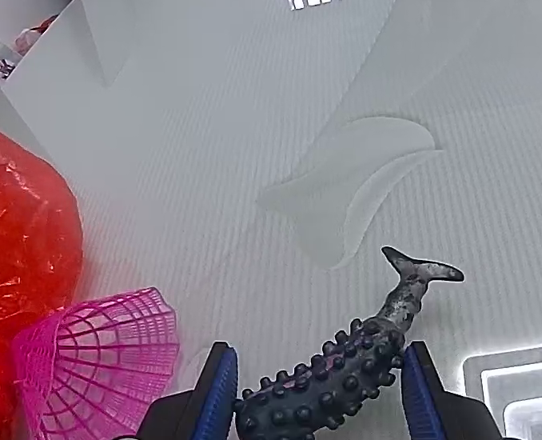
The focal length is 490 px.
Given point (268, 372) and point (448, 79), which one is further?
point (448, 79)

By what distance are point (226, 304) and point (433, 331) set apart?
0.07 metres

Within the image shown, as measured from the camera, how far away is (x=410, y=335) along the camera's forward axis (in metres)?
0.15

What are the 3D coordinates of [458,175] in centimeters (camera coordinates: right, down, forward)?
(7.4, -1.8, 18.5)

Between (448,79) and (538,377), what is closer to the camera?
(538,377)

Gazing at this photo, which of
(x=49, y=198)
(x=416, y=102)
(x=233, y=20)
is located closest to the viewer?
(x=49, y=198)

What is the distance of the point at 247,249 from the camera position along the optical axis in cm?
19.4

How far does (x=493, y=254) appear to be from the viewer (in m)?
0.16

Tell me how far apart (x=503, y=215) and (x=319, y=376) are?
0.10 m

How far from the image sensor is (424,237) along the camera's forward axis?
6.76 inches

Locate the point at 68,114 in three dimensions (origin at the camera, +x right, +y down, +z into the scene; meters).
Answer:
(-0.147, -0.076, 0.329)

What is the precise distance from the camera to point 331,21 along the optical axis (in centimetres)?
29.7

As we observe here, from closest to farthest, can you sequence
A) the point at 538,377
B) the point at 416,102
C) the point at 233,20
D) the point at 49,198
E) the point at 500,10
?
1. the point at 538,377
2. the point at 49,198
3. the point at 416,102
4. the point at 500,10
5. the point at 233,20

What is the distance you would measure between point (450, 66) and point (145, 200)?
167mm

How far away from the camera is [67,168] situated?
0.28 meters

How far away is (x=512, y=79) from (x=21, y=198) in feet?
0.74

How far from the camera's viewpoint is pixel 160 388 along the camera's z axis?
0.16 m

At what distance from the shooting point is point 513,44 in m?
0.23

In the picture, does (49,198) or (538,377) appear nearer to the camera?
(538,377)

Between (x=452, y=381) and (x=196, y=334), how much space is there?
0.09 metres

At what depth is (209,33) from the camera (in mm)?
339

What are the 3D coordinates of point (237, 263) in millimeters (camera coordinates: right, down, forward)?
(-13, 17, 191)

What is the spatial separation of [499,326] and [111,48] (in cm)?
36.7
